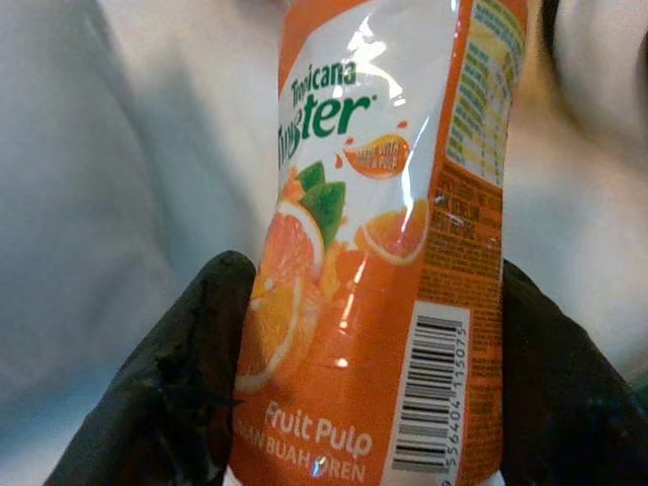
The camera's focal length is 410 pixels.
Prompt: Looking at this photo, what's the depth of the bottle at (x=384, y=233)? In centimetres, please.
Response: Its depth is about 6.7 centimetres.

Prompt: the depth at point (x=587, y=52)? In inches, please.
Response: Somewhere near 5.0 inches.

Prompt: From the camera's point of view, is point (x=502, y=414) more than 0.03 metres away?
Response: Yep.

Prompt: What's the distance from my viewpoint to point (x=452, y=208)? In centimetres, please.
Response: Close to 7.0 centimetres.

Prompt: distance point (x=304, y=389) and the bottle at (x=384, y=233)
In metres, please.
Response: Roughly 0.028 metres in a straight line.

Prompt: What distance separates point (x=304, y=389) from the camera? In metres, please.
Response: It's 0.065 metres away.

